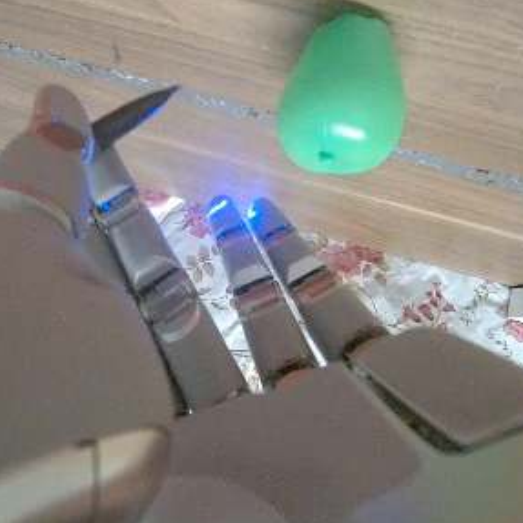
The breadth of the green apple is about 6.2 cm.
